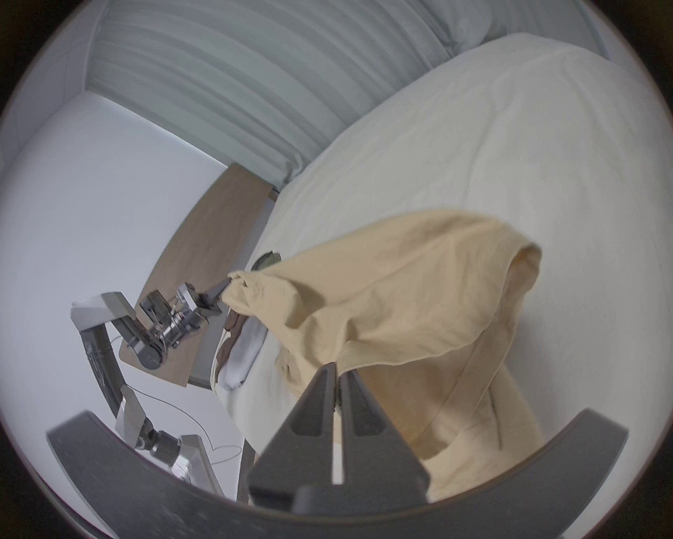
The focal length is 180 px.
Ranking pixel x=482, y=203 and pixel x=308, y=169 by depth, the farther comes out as pixel x=308, y=169.
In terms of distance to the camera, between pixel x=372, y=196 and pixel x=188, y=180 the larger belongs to pixel x=188, y=180.
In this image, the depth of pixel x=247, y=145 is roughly 106.7cm.
